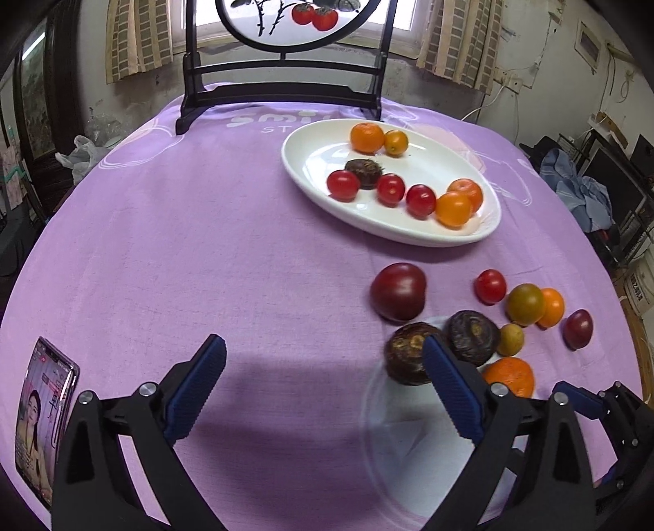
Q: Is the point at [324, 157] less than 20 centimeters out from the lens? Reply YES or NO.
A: NO.
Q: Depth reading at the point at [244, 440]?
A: In this image, the depth of the point at [244, 440] is roughly 11.4 centimeters.
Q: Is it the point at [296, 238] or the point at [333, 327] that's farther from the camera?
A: In terms of distance to the camera, between the point at [296, 238] and the point at [333, 327] the larger belongs to the point at [296, 238].
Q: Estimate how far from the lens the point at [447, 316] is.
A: The camera is separated from the point at [447, 316] by 17.7 centimeters.
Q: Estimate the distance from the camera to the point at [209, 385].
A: The camera sees the point at [209, 385] at a depth of 9.1 centimeters.
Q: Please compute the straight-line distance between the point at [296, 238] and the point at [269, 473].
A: The distance separating the point at [296, 238] and the point at [269, 473] is roughly 17.5 centimeters.
